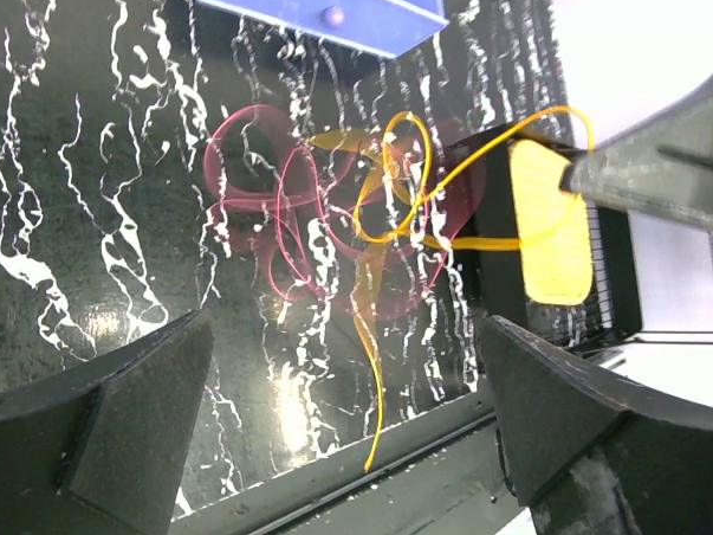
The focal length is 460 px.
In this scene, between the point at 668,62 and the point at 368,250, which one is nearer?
the point at 368,250

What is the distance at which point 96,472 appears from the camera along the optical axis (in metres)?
0.080

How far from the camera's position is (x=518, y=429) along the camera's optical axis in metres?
0.113

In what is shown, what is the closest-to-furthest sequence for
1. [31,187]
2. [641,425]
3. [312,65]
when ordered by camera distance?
[641,425] → [31,187] → [312,65]

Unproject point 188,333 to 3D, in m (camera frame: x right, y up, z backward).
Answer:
(-0.045, -0.018, -0.123)

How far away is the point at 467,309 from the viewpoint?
537 mm

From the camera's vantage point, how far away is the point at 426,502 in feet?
1.493

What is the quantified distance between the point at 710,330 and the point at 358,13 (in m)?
0.709

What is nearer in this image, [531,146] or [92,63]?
[92,63]

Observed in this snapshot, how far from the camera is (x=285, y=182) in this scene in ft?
1.296

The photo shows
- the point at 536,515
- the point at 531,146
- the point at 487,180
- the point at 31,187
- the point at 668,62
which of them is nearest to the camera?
the point at 536,515

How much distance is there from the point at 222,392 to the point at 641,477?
0.312 meters

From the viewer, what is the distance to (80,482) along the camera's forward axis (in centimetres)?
7.5

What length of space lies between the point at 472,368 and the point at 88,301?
0.400 metres

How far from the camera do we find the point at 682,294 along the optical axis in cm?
73.4

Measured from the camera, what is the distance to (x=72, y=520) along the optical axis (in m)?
0.075

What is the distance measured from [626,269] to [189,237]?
0.721 metres

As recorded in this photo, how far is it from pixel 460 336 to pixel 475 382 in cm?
5.9

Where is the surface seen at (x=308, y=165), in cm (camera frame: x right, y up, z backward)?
(-4.3, 9.2, -41.2)

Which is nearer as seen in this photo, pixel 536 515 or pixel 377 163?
pixel 536 515

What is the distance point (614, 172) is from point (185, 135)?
287 millimetres

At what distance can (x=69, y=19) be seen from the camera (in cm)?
30.0

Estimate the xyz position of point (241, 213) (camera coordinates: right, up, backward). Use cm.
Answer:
(-9.1, 4.3, -36.5)
